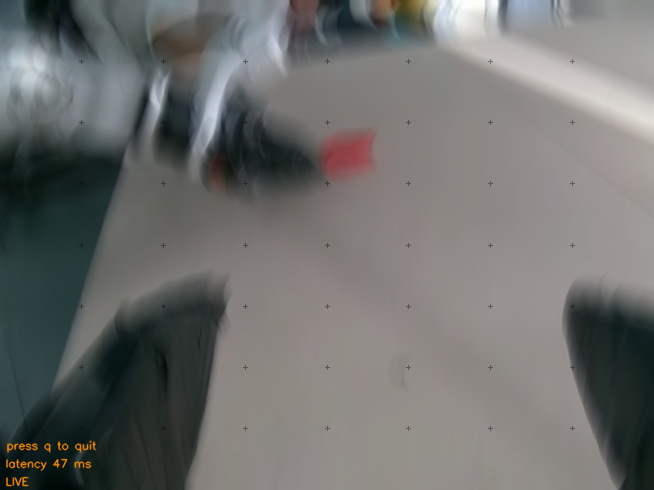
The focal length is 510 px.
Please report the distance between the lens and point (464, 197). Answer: 14.9 inches
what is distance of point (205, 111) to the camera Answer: 13.6 inches
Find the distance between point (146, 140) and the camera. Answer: 13.7 inches
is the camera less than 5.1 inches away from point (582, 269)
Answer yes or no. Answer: no
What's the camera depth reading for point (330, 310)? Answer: 11.6 inches
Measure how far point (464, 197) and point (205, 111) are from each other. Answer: 7.6 inches
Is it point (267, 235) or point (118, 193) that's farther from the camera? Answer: point (118, 193)
